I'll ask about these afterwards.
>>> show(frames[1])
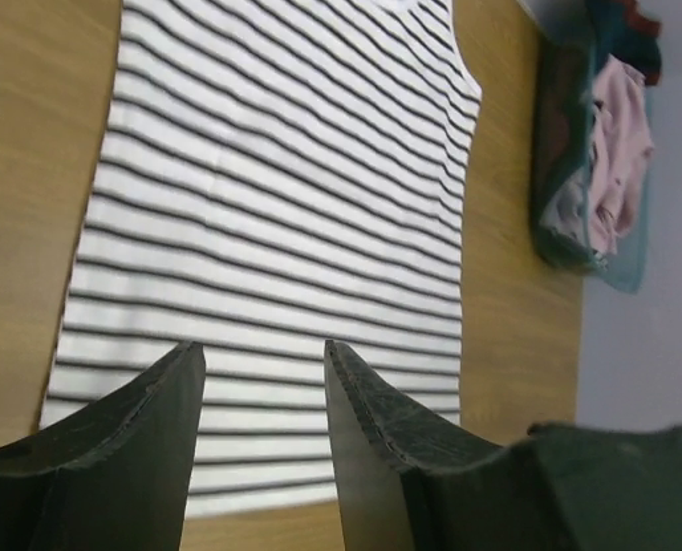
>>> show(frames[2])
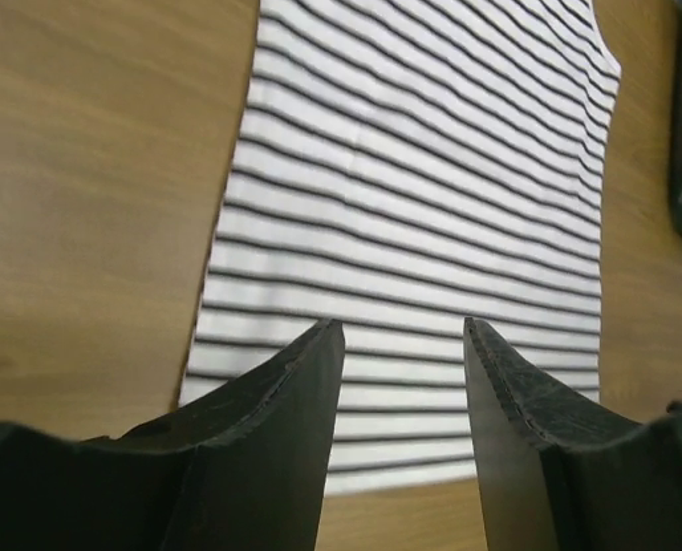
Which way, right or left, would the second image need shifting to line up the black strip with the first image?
left
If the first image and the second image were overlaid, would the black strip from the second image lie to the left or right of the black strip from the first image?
right
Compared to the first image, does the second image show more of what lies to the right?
no
